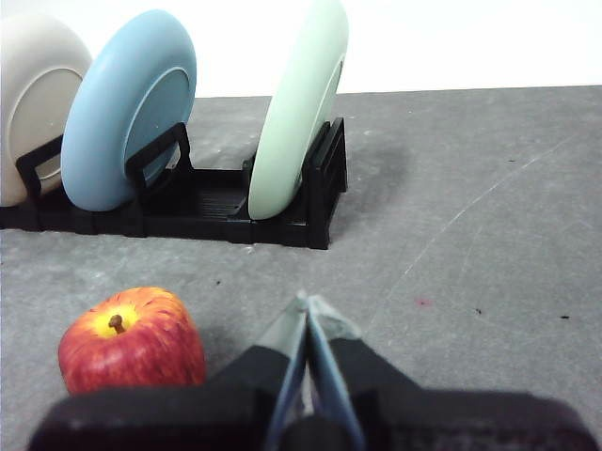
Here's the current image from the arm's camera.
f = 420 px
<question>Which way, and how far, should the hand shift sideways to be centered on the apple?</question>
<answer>8.5 cm left</answer>
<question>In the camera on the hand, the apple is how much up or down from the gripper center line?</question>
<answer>5.5 cm down</answer>
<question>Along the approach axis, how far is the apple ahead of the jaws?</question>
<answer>5.6 cm</answer>
